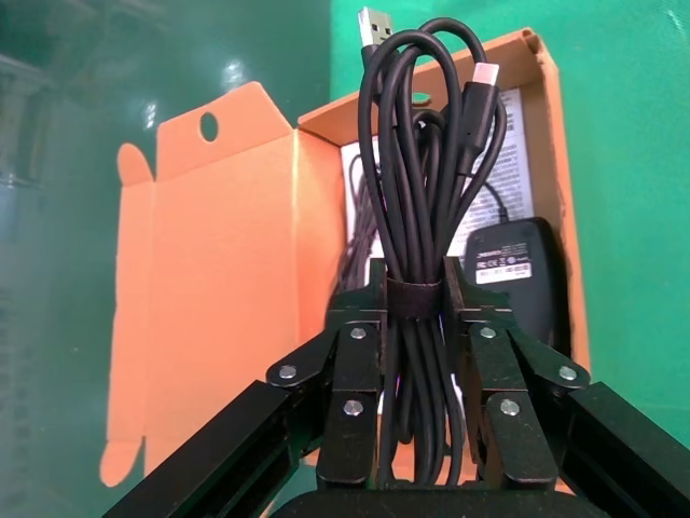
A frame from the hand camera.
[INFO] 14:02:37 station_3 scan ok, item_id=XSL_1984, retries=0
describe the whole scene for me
A black gripper is around a coiled black USB cable held by a strap, above an open orange-brown box. Inside the box are a printed sheet and a black device with a white label and a thin cable. The box sits on a green surface.
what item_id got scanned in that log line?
The scanned item_id is XSL_1984.
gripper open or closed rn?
Mostly closed, around the cable bundle
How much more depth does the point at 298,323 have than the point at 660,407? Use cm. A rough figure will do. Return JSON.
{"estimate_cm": 10}
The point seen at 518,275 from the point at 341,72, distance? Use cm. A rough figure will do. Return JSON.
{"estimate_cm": 22}
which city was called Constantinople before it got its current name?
Istanbul
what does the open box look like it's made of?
It looks like it's made of cardboard.
